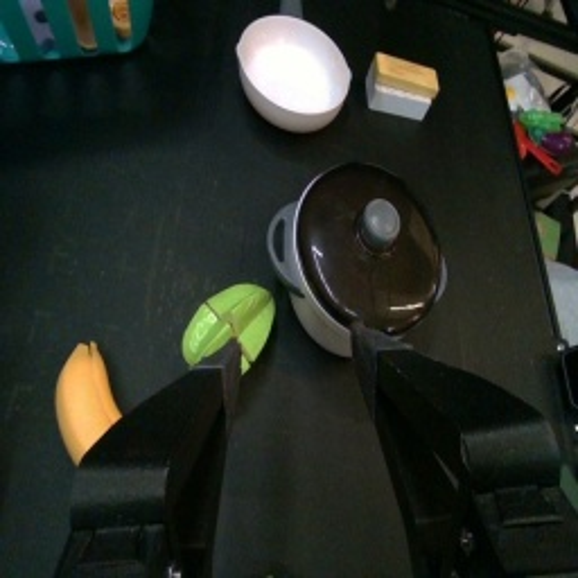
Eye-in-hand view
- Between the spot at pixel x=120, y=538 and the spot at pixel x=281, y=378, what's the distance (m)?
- roughly 0.218 meters
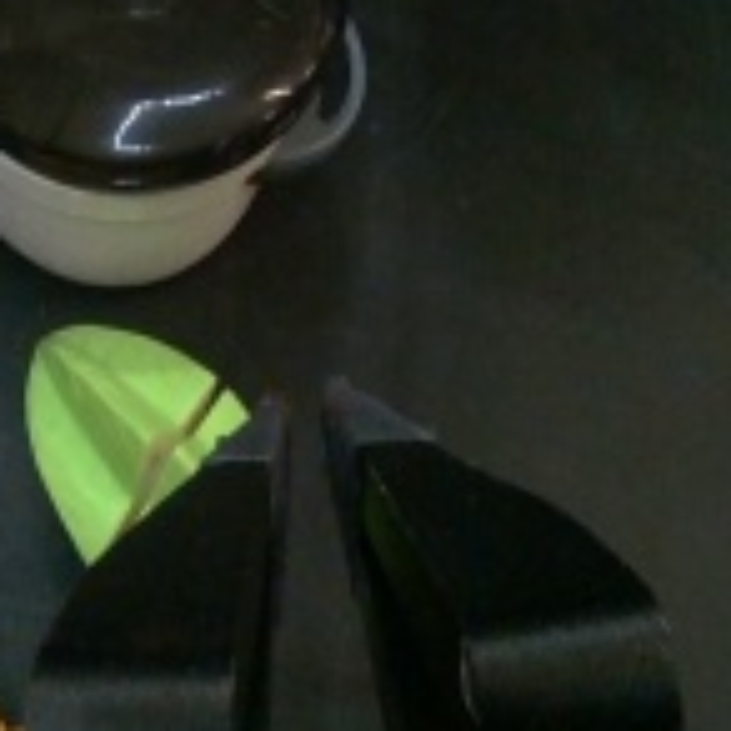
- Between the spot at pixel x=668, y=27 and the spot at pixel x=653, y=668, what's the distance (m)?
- roughly 0.330 meters
